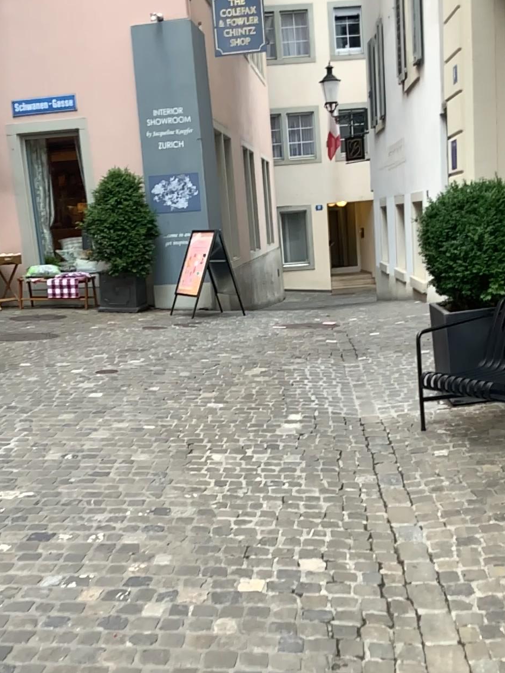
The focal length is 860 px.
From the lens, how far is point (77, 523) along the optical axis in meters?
3.84

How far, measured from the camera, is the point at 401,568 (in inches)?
132

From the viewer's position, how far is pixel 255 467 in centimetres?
456

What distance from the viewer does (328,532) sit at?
3.71 meters

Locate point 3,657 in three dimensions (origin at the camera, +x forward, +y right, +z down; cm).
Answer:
(275, -80, 104)

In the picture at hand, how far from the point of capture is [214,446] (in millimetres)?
4918

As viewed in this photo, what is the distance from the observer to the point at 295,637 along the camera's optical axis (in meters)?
2.86

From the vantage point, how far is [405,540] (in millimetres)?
3588

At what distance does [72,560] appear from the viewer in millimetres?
3468

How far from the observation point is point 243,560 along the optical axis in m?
3.46
